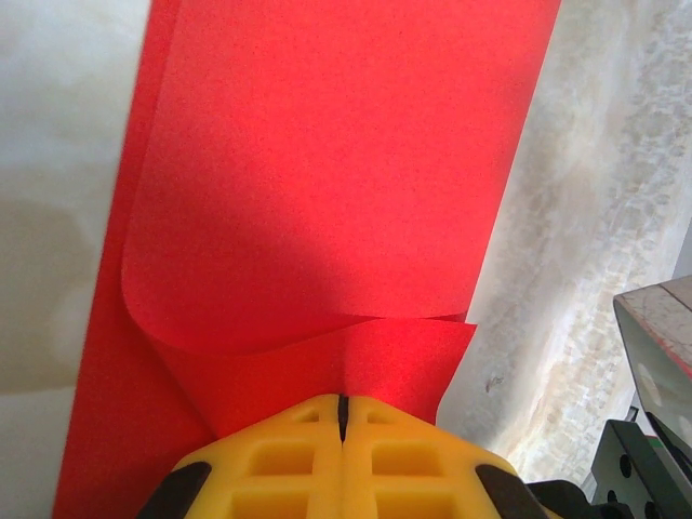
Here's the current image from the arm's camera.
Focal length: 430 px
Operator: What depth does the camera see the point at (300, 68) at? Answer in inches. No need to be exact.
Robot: Estimated at 3 inches.
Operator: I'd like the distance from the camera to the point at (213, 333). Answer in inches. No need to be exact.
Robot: The camera is 3 inches from the point at (213, 333).
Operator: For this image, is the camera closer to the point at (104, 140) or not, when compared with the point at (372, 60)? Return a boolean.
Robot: True
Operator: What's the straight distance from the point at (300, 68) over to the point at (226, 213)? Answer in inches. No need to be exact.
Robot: I'd say 1 inch.
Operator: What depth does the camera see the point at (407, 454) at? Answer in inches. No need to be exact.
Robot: Approximately 3 inches.
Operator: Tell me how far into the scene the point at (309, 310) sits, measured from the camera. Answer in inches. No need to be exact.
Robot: Around 3 inches.
